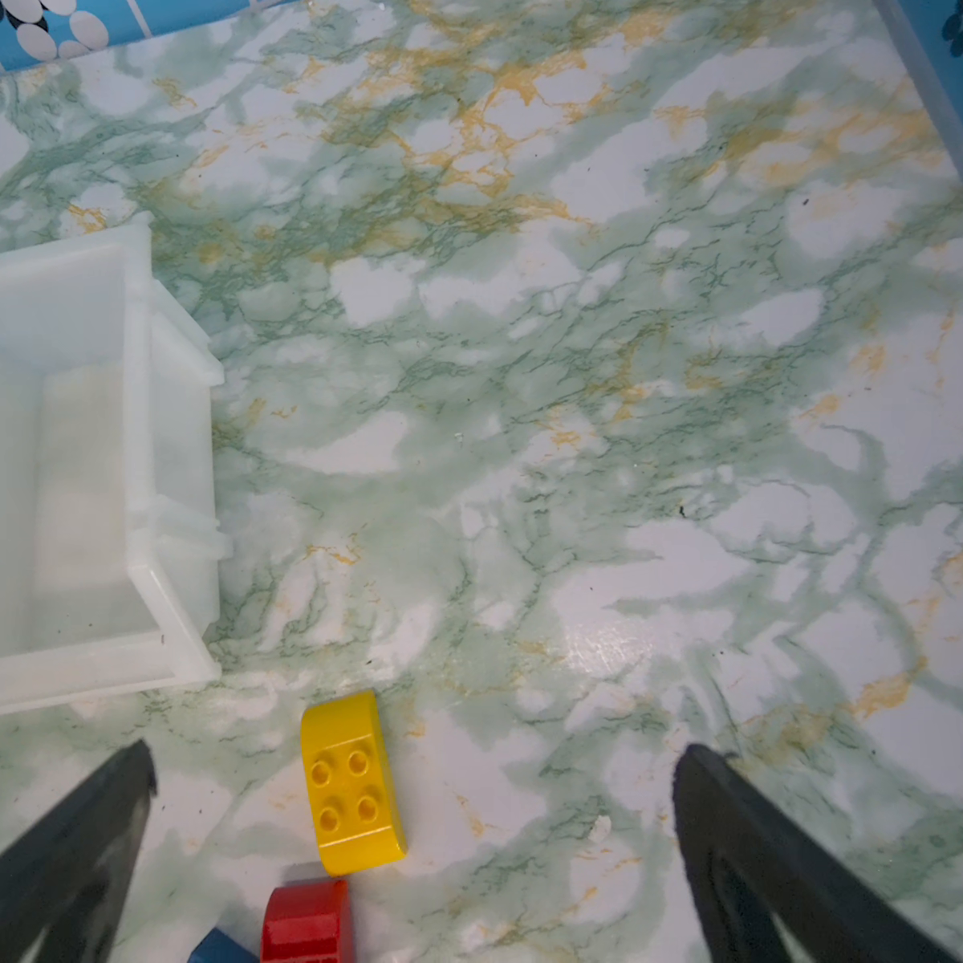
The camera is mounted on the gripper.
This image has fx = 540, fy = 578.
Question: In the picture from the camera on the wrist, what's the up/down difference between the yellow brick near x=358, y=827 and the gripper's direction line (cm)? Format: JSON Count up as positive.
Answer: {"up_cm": -13.1}

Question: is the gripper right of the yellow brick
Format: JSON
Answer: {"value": true}

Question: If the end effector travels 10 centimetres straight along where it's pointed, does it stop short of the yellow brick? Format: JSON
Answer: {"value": false}

